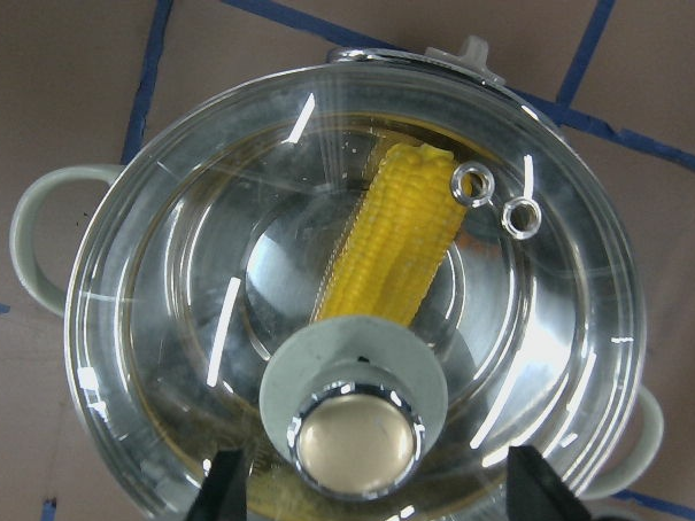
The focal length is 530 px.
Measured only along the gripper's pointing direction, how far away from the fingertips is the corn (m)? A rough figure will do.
0.10 m
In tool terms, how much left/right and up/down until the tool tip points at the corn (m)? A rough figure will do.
0.02 m to the right, then 0.07 m up
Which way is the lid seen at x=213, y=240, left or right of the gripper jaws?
left
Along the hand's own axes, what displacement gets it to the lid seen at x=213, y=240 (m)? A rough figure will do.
0.08 m to the left, then 0.06 m up, then 0.14 m forward
